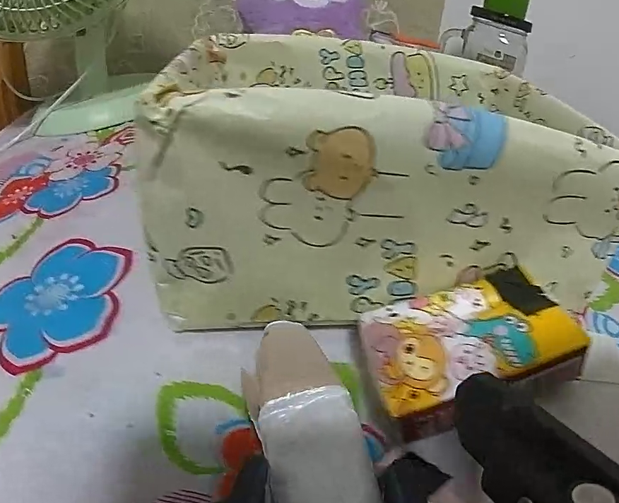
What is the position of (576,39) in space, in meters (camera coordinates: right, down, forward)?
(0.402, -0.366, 0.535)

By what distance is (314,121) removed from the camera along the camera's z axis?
0.394 ft

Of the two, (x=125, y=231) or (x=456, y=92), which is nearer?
(x=125, y=231)

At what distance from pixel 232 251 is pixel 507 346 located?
0.097 metres

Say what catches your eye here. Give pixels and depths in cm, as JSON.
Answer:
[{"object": "flowered tablecloth", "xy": [34, 427], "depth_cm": 13.2}, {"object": "yellow cartoon tissue pack", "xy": [467, 349], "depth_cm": 13.3}]

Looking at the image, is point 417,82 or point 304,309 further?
point 417,82

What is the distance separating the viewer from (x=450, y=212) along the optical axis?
0.475 ft

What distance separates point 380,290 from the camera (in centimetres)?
16.5

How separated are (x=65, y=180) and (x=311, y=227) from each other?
0.246 meters

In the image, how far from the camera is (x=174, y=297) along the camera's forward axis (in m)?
0.159

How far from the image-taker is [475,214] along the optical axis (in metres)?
0.147

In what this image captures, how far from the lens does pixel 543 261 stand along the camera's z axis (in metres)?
0.165

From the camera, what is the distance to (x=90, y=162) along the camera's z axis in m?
0.321

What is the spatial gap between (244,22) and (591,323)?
45.3 cm

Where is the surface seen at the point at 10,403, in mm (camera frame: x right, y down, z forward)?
(-124, 54, 139)

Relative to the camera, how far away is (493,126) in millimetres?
128

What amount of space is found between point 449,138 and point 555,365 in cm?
8.1

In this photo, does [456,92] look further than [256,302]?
Yes
